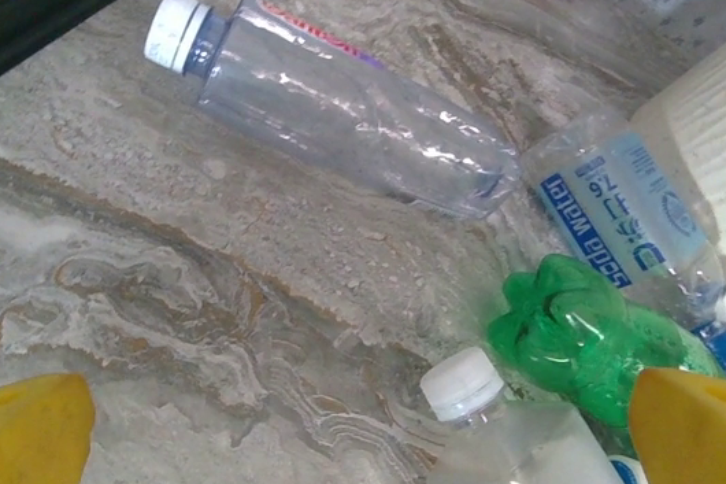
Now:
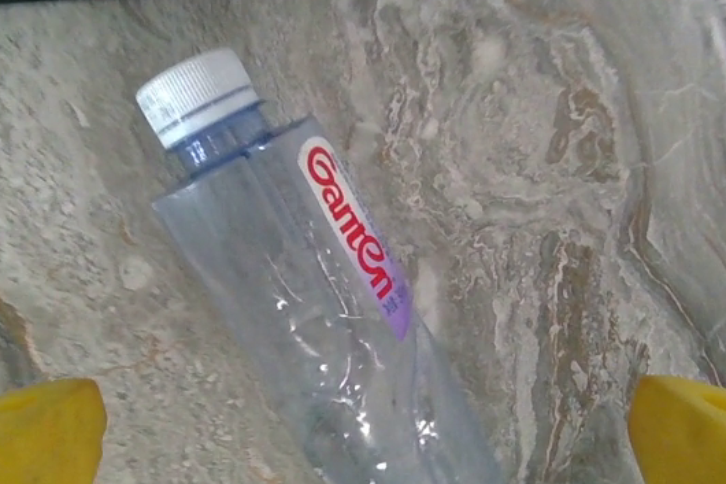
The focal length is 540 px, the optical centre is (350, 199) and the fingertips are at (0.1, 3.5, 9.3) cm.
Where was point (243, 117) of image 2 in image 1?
[212, 16]
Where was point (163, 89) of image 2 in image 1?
[162, 25]
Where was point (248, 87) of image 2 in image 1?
[199, 5]
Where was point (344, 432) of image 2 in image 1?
[406, 155]
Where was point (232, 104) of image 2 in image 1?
[202, 12]
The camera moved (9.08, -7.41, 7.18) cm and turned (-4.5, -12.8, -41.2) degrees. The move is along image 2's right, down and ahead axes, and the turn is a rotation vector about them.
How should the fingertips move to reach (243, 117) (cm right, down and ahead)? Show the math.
Match in image 1: (212, 16)
Lens distortion: small
With the camera's turn undone = (212, 16) rotated by (4.5, 12.8, 41.2) degrees = (496, -34)
Shift in x = 496 - 243 = 253 px
Pixels from centre = 496 - 350 = 146 px
Depth = (focal length * move right - pixels from centre * move ahead) / shift = (540 * 9.08 - 146 * 7.18) / 253 = (4903.2 - 1048.28) / 253 = 3854.92 / 253 = 15.2 cm
Right of the camera = (x - centre x) * depth / focal length = (243 - 350) * 15.2 / 540 = -3.0 cm
Down from the camera = (y - centre y) * depth / focal length = (117 - 199) * 15.2 / 540 = -2.3 cm
From the fingertips = (right, down, depth) - fingertips = (-3.0, -2.3, 15.2) - (0.1, 3.5, 9.3) = (-3.1, -5.8, 5.9) cm
Is that point where the fingertips would close? no
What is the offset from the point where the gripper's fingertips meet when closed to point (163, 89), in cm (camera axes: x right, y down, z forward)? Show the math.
Match in image 1: (162, 25)
Lens distortion: small
With the camera's turn undone = (162, 25) rotated by (4.5, 12.8, 41.2) degrees = (450, -56)
Shift in x = 450 - 163 = 287 px
Pixels from centre = 450 - 350 = 100 px
Depth = (focal length * move right - pixels from centre * move ahead) / shift = (540 * 9.08 - 100 * 7.18) / 287 = (4903.2 - 718) / 287 = 4185.2 / 287 = 14.6 cm
Right of the camera = (x - centre x) * depth / focal length = (163 - 350) * 14.6 / 540 = -5.1 cm
Down from the camera = (y - centre y) * depth / focal length = (89 - 199) * 14.6 / 540 = -3.0 cm
From the fingertips = (right, down, depth) - fingertips = (-5.1, -3.0, 14.6) - (0.1, 3.5, 9.3) = (-5.2, -6.5, 5.3) cm
Is that point where the fingertips would close? no
